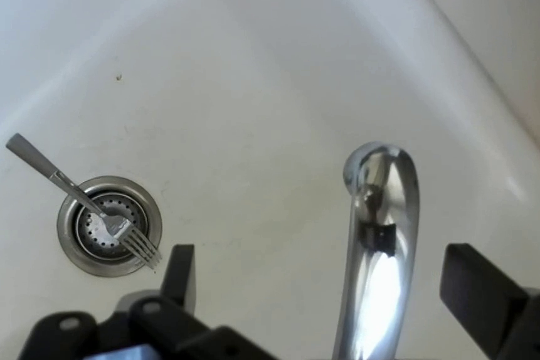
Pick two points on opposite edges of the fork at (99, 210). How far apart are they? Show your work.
Actual span ≈ 20.7 cm
Endpoints: (12, 137), (159, 261)
Span in the image = √((159 − 12)² + (261 − 137)²) = 192 px
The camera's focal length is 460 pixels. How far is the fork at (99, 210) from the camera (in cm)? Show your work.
Distance = focal length × actual span ÷ span in the image = 460 × 20.7 ÷ 192 = 49.6 cm
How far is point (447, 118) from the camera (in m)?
0.347
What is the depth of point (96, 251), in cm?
51.7
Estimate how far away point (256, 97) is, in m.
0.513
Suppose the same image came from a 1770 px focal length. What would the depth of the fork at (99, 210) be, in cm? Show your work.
Distance = focal length × actual span ÷ span in the image = 1770 × 20.7 ÷ 192 = 190.8 cm
